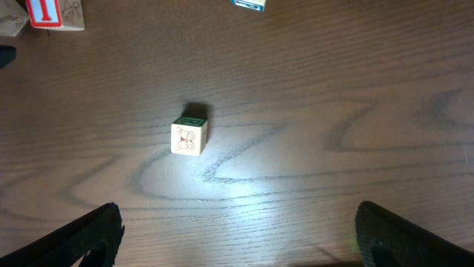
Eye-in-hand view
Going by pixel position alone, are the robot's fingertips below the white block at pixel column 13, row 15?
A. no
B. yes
B. yes
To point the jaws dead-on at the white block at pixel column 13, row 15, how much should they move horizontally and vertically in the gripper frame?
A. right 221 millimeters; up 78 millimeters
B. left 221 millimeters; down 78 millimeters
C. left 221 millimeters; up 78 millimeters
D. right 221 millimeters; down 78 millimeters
C. left 221 millimeters; up 78 millimeters
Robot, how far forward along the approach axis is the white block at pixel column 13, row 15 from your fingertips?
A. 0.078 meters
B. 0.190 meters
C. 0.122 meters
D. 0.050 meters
B. 0.190 meters
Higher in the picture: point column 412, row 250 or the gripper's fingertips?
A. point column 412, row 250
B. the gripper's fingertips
B. the gripper's fingertips
